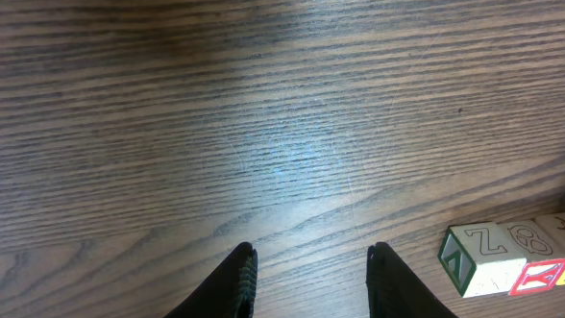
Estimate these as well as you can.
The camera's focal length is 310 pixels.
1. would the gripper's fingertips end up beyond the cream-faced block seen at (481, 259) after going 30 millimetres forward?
nope
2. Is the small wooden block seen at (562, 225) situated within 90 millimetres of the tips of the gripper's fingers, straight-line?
nope
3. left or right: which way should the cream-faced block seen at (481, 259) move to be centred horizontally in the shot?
left
